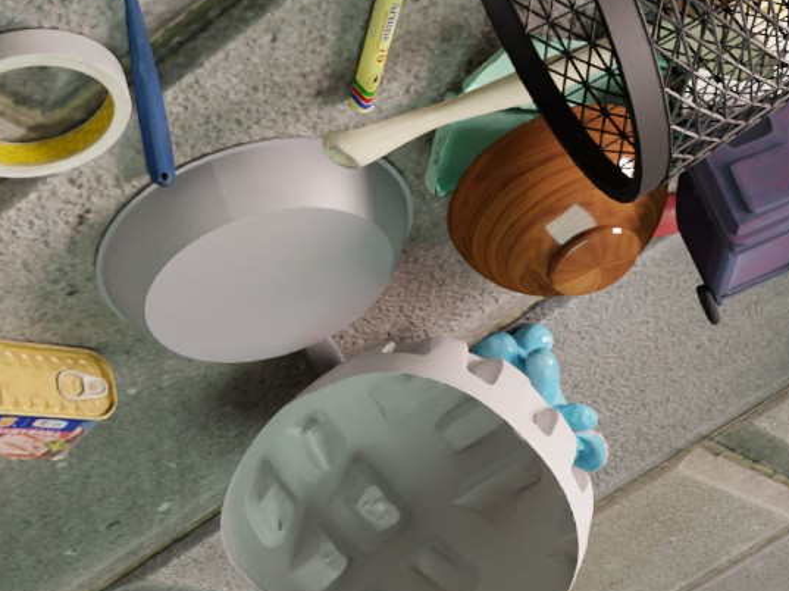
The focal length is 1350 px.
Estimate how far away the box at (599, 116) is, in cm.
85.9
